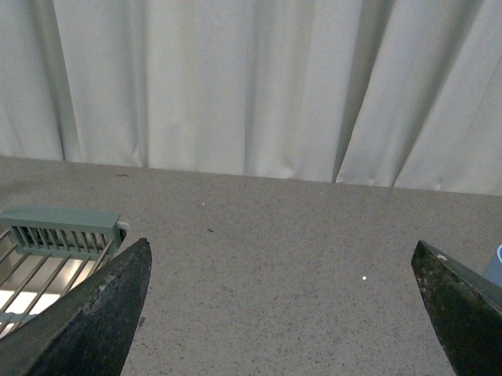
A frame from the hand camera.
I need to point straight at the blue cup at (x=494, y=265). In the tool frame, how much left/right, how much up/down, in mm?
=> right: 290, down: 197
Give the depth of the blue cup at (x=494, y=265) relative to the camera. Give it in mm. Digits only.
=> 379
